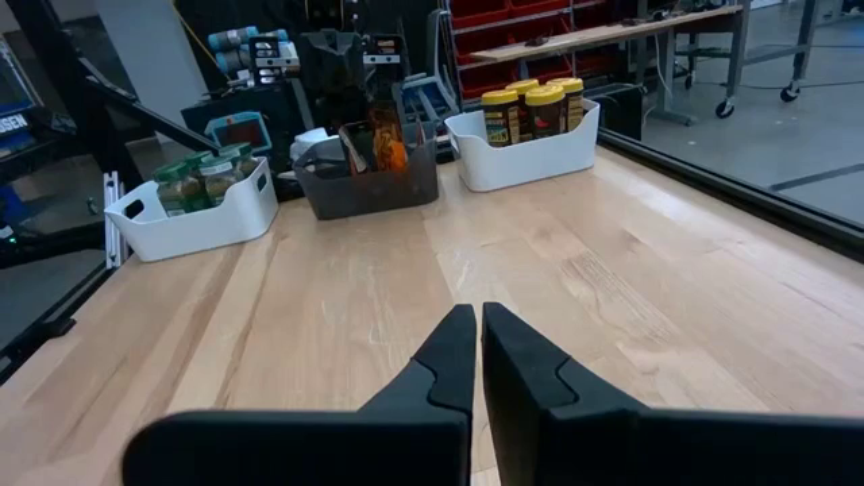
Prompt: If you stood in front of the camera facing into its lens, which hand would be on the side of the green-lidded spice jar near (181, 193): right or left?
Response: right

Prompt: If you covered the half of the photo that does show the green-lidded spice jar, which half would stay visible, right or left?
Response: right

